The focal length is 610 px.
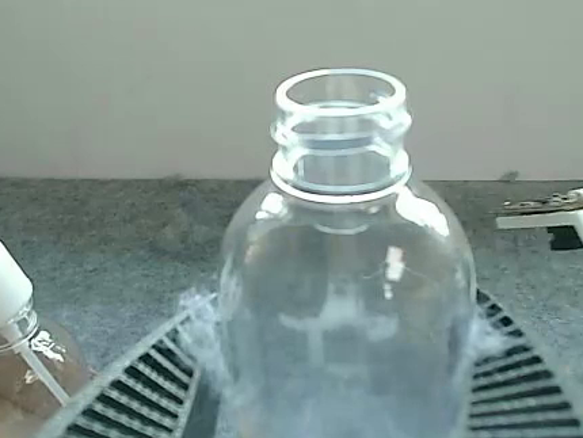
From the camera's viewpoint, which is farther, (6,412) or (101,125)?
(101,125)

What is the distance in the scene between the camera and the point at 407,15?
427 millimetres

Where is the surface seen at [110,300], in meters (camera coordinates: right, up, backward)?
(-0.102, -0.046, -0.341)

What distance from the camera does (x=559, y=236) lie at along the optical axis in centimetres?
23.0

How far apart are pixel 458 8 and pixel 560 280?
0.194 meters

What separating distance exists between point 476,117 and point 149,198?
0.827ft

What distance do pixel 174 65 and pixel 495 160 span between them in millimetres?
257

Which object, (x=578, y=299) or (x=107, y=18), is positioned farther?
(x=107, y=18)

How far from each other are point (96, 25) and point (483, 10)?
0.266m

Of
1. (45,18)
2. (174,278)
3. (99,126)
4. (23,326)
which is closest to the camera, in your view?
(23,326)

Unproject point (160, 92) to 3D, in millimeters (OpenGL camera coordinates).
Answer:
(-94, 91, -437)

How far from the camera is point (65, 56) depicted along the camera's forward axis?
0.418 metres

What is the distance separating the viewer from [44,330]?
18.1 centimetres

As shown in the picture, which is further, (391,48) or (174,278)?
(391,48)

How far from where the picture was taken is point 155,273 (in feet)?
1.202

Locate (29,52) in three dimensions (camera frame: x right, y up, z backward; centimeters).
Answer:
(-18.1, 11.5, -41.5)

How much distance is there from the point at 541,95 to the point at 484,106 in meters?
0.043

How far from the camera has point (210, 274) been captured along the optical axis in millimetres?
369

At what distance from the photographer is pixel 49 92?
1.411 feet

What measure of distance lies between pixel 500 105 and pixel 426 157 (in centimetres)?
6.6

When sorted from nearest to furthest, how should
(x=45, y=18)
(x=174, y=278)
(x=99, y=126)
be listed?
(x=174, y=278), (x=45, y=18), (x=99, y=126)

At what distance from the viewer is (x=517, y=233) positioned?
0.425 m

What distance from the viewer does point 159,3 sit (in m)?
0.407
